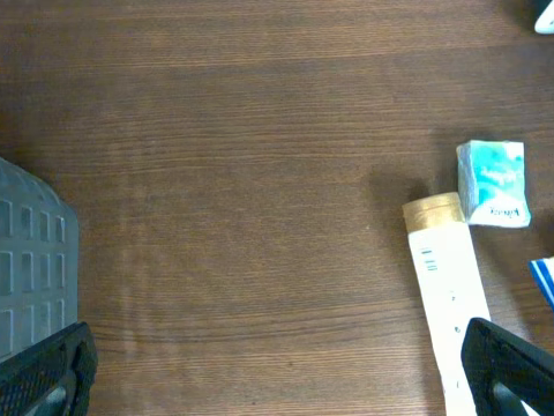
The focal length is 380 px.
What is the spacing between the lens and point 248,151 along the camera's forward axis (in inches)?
14.51

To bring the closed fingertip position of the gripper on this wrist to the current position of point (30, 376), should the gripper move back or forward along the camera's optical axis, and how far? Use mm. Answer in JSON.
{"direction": "back", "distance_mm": 23}

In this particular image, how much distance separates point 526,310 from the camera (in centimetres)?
33.3

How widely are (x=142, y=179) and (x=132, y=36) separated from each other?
0.16 metres

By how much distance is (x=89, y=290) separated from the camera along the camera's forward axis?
353 mm

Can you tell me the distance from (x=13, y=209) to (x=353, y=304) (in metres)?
0.28

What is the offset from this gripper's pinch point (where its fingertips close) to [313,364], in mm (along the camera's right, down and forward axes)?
(32, 106, 239)

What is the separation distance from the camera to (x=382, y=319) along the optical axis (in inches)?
13.29

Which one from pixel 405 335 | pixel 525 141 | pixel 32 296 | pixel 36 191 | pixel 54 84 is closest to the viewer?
pixel 32 296

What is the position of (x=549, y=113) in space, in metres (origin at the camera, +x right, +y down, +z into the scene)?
(0.269, -0.093, 0.361)

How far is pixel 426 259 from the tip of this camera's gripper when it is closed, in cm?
24.8

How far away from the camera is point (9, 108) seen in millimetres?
387

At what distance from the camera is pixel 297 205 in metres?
0.36

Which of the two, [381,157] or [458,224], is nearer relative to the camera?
[458,224]

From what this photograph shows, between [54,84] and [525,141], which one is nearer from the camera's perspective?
[525,141]

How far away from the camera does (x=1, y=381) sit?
6.6 centimetres

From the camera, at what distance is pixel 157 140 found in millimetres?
375

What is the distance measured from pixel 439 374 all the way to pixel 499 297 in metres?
0.09

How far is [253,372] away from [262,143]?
21.3 cm

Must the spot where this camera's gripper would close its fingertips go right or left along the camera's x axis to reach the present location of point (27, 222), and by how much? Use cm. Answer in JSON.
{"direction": "left", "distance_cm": 17.5}

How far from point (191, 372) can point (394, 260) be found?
0.21m

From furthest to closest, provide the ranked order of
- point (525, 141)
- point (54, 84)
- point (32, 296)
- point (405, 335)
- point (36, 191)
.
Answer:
point (54, 84), point (525, 141), point (405, 335), point (36, 191), point (32, 296)

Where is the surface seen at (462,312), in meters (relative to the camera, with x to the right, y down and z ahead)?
(0.149, 0.084, 0.298)

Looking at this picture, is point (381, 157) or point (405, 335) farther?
point (381, 157)

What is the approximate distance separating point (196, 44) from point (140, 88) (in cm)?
7.4

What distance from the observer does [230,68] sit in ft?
1.26

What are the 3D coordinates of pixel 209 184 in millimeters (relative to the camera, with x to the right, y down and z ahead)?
(-65, -23, 365)
